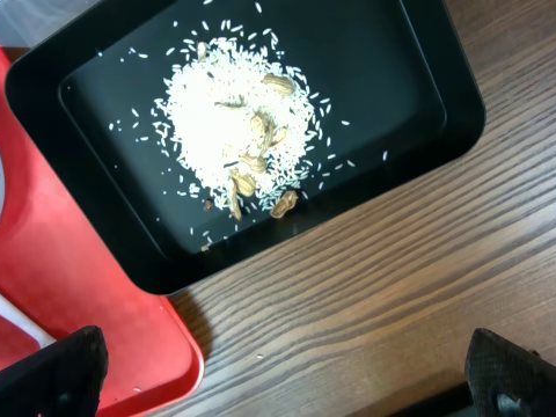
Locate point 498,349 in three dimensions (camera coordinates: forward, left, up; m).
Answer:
(0.080, -0.048, -0.031)

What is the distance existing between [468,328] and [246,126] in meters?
0.25

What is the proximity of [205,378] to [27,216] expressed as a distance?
0.701ft

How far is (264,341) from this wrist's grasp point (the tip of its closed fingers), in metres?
0.26

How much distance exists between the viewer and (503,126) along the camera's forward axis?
265 millimetres

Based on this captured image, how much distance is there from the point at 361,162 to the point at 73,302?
0.28 meters

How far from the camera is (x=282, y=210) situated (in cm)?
29.1

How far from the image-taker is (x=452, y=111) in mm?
256

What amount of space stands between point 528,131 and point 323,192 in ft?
0.50

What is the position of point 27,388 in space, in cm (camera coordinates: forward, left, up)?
(6.8, 4.5, -3.2)

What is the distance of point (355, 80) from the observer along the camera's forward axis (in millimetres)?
261

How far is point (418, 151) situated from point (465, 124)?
0.117ft

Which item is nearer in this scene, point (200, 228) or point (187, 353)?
point (200, 228)

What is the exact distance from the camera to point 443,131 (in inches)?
10.43

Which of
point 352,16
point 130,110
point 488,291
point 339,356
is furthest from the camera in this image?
point 339,356

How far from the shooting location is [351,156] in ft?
0.91

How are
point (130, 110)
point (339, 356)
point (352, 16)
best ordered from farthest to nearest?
1. point (339, 356)
2. point (130, 110)
3. point (352, 16)

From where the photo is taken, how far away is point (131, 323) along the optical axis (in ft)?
1.12

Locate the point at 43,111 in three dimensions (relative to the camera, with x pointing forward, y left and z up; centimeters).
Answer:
(26.8, 16.6, 6.9)

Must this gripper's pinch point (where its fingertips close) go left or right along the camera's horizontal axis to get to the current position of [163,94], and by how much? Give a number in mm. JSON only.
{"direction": "left", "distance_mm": 85}

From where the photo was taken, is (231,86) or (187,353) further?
(187,353)

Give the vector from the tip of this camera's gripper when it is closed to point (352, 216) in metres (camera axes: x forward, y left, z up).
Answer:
(0.201, -0.057, 0.029)

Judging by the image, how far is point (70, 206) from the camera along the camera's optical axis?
311mm

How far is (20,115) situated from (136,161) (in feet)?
0.26

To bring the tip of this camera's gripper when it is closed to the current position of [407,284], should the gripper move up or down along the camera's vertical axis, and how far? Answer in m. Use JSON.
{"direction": "down", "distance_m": 0.029}

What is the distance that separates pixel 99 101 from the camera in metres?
0.28

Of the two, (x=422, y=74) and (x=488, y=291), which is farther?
(x=488, y=291)
